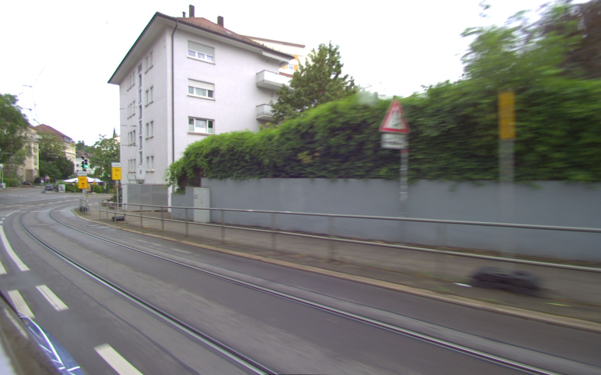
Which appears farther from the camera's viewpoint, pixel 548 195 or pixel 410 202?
pixel 410 202

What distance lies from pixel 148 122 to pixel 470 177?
26530 mm

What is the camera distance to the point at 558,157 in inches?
217

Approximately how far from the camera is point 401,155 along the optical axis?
7339 mm

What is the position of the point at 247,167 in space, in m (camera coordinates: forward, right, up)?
(11.39, -1.75, 0.67)

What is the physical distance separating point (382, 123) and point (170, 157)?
62.5ft

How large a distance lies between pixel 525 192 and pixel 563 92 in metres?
1.78

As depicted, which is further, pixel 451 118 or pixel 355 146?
pixel 355 146

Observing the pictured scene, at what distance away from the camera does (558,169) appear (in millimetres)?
5528

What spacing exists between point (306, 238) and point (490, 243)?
4656 millimetres

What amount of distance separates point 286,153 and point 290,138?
1.52 feet

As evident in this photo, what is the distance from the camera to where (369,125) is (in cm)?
799

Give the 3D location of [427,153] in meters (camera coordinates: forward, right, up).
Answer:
(7.06, 2.98, 0.73)

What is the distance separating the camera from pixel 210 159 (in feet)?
42.5

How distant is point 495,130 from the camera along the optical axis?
20.2 feet

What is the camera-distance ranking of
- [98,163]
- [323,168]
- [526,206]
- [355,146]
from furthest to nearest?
[98,163] → [323,168] → [355,146] → [526,206]

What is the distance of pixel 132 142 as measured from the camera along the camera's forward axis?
104ft

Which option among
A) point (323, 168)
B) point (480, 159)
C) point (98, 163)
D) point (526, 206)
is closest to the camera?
point (526, 206)

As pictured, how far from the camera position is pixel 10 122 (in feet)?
146

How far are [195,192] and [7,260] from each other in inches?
257

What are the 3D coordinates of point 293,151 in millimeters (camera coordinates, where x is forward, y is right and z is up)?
(9819, -83, 1076)

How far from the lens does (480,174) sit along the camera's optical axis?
6.40m
